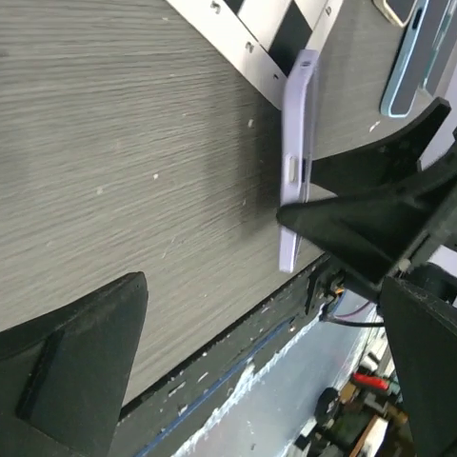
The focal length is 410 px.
Which way must you shift to be aligned with the phone located at (297, 162): left or right?
Right.

How far ahead of the fingertips, in the direction they point, is the phone located at (297, 162) in centimetres?
~11.7 centimeters.

